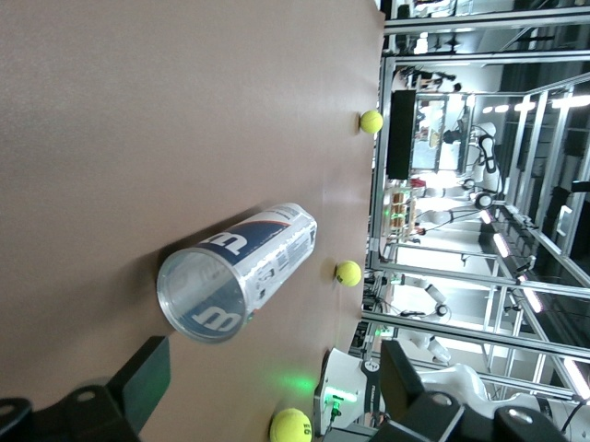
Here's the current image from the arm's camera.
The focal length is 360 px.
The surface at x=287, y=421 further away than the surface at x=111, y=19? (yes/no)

yes

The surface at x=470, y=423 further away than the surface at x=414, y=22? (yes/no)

no

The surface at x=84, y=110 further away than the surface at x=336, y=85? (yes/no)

no

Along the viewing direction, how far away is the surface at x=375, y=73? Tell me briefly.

Along the camera's viewing axis, the surface at x=375, y=73 is 1266 mm out.

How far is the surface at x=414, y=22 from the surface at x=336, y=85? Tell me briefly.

Measured point to point, the surface at x=414, y=22 and the surface at x=336, y=85 are 766 mm apart.

